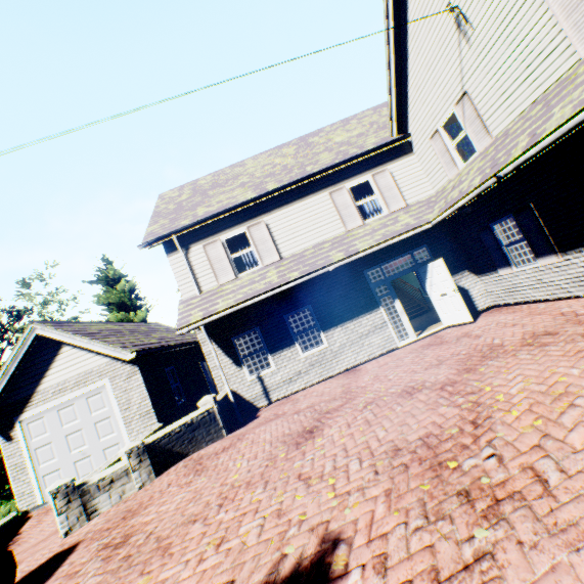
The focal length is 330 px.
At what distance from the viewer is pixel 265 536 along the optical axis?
3575 millimetres

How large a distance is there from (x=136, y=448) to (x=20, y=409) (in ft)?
23.8

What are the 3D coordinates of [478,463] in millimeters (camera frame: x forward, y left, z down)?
(3268, -1796, 1654)

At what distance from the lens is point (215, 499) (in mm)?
4982

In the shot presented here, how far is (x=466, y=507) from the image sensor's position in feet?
9.15

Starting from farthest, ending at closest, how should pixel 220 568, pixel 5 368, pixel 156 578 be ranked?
pixel 5 368 > pixel 156 578 > pixel 220 568

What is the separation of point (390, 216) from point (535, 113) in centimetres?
534

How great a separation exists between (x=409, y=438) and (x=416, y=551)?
188 cm

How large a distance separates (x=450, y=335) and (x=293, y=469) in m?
7.37

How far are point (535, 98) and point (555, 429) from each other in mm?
7258

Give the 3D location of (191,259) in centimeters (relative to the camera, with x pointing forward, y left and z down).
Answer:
(1186, 368, -122)

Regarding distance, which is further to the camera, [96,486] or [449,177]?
[449,177]

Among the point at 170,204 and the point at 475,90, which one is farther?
the point at 170,204

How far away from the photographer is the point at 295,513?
3748 mm

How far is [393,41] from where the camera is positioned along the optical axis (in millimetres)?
10055

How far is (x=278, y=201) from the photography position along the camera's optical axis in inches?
477

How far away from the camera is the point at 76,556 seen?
5.12 metres

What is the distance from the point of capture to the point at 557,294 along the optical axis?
8.85 meters

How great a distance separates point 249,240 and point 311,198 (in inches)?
111

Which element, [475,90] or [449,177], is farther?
[449,177]

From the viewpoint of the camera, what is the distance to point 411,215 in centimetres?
1144

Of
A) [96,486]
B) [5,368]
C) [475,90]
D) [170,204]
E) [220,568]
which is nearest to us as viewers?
[220,568]

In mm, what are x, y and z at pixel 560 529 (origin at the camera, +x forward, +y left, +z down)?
(2273, -1784, 1570)
